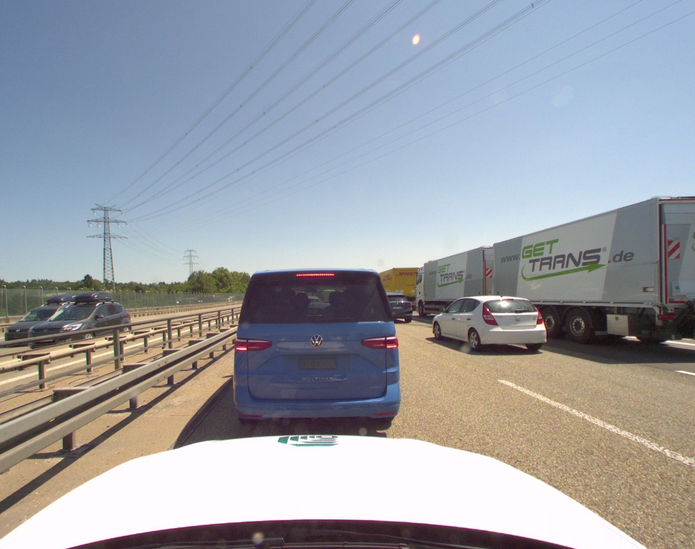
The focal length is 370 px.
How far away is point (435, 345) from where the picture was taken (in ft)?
36.8

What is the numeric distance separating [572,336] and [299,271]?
1113cm

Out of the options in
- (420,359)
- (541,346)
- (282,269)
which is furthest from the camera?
(541,346)

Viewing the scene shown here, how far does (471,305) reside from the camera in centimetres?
1076

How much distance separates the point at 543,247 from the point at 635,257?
363 cm

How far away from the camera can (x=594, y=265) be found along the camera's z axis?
446 inches

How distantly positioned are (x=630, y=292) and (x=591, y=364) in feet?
9.74

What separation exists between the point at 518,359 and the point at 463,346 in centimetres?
233

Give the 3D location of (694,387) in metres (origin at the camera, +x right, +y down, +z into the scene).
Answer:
(5.37, 1.78, 6.41)

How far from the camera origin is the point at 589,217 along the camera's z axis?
11.4m

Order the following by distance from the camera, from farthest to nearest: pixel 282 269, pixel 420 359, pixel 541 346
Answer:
pixel 541 346 > pixel 420 359 > pixel 282 269

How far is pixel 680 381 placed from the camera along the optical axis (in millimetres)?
6801

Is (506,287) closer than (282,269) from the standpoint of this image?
No

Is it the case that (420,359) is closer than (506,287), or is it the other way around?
(420,359)

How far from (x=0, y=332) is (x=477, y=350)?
33.2m

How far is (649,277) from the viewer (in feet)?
31.5

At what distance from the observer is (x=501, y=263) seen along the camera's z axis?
1659 cm

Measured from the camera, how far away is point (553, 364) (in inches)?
325

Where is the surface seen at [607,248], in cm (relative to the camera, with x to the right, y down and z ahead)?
(679, -64, 1080)

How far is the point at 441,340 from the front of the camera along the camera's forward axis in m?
12.4

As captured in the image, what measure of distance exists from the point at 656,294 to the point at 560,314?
358 centimetres

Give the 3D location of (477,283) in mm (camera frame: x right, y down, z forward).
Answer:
(5885, 448, 18038)
